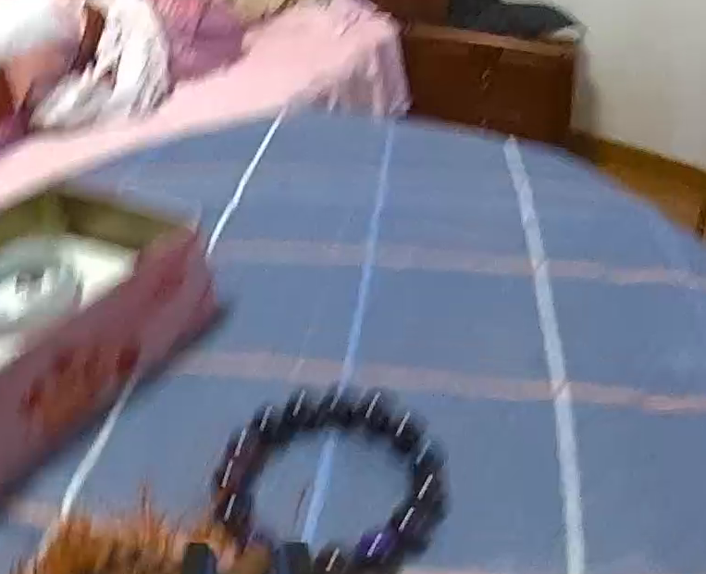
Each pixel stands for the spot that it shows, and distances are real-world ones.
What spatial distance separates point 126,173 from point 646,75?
199.0 centimetres

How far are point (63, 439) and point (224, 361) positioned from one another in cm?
7.9

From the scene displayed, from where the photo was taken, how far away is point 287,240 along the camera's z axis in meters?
0.324

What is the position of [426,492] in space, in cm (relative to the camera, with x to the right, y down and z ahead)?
(2.6, 6.8, 18.3)

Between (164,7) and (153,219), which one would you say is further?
(164,7)

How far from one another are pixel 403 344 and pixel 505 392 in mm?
51

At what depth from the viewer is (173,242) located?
242mm

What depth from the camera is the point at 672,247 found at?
0.315m

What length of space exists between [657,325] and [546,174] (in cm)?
15.8

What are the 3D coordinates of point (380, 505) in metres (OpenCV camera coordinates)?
(0.011, 0.074, 0.186)

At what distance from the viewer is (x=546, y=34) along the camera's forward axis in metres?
1.595

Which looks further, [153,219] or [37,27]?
[37,27]

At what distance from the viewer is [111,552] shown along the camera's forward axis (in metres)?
0.142

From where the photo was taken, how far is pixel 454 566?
16.6 cm

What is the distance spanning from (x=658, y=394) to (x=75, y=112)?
1.073 m

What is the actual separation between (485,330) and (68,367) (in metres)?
0.183

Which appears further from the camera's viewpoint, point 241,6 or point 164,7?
point 241,6

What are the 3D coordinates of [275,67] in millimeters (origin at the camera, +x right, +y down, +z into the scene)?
(-159, -528, 1275)

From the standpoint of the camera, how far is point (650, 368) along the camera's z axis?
23.7cm

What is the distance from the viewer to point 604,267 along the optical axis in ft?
0.981

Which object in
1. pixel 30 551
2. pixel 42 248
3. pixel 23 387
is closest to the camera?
pixel 30 551

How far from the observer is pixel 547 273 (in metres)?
0.295

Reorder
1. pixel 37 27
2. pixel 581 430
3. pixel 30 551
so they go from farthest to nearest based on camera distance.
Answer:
pixel 37 27 > pixel 581 430 > pixel 30 551
